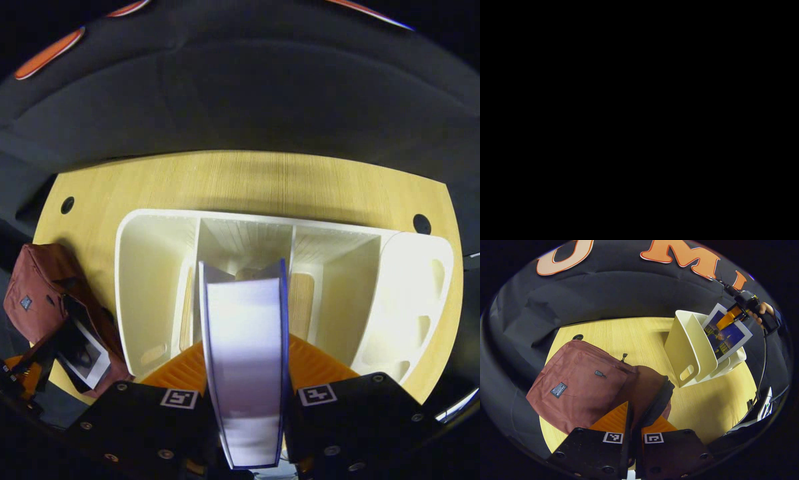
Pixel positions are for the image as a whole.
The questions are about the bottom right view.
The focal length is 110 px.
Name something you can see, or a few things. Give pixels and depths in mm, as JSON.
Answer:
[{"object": "small dark label", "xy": [559, 389], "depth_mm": 232}, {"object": "maroon schoolbag", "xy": [578, 386], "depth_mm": 257}, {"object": "cream bookshelf", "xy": [692, 350], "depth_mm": 278}, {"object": "wooden worktop", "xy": [712, 407], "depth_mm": 322}]

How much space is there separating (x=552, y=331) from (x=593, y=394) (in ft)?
1.630

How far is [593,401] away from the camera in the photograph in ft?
0.830

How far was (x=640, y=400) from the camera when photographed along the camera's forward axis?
12.6 centimetres

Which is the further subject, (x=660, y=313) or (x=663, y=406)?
(x=660, y=313)

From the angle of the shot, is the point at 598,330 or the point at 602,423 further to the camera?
the point at 598,330

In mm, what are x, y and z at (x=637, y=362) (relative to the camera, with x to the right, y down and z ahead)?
(-9, 13, 401)

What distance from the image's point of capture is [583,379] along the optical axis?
0.891 feet

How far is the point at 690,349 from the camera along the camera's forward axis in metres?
0.287

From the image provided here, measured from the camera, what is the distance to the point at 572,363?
0.279 meters

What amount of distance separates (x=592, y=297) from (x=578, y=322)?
0.218 m

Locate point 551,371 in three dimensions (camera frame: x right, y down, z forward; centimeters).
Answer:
(-26.8, 4.1, 24.3)

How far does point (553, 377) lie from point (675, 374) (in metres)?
0.419

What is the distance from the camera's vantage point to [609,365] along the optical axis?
0.317 m

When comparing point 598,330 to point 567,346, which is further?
point 598,330

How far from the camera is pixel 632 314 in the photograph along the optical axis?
51.9cm

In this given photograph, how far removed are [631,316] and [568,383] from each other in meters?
0.470

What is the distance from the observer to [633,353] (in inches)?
16.75
